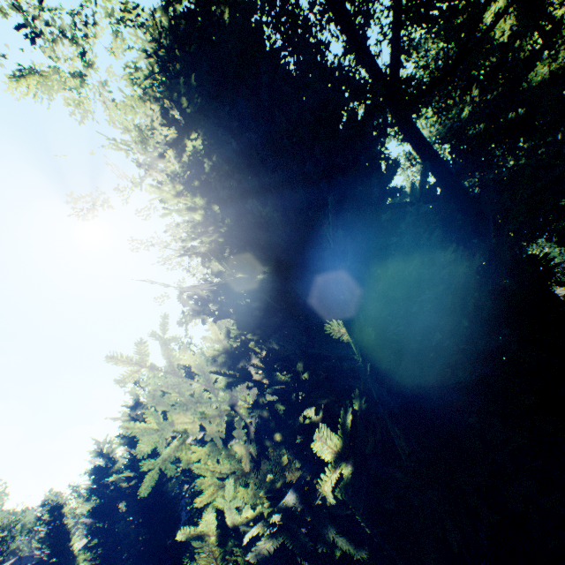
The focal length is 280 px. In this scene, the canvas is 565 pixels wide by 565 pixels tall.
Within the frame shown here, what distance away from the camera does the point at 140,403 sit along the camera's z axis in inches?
866

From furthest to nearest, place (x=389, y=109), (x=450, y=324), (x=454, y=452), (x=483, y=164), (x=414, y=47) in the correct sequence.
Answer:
(x=483, y=164), (x=414, y=47), (x=389, y=109), (x=454, y=452), (x=450, y=324)

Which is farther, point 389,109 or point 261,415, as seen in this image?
point 389,109

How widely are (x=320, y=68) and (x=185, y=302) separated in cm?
694

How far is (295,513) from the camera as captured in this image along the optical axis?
3275mm

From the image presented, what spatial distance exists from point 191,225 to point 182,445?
4639 millimetres

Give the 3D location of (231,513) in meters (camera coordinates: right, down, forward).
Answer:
(-0.68, 3.11, 3.80)

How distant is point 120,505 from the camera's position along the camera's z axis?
2180 centimetres

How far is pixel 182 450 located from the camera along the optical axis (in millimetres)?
5812

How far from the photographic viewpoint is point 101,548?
19.5 meters

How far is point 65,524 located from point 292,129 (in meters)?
81.4

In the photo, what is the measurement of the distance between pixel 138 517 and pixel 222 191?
22.2 meters

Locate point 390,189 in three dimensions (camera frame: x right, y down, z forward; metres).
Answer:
(2.34, -2.02, 6.11)

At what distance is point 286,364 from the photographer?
7180 mm

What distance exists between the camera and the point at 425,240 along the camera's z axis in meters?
4.91

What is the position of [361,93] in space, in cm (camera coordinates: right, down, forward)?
(192, -459, 685)

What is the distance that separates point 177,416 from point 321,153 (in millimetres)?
5957

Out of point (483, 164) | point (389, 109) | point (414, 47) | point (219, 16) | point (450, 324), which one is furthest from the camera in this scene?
point (483, 164)

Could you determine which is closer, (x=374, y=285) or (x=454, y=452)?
(x=454, y=452)

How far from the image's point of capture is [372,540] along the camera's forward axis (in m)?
4.14

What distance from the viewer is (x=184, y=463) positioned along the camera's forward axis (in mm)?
5719

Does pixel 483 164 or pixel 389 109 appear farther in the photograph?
pixel 483 164

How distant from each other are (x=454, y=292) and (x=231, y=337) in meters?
16.1
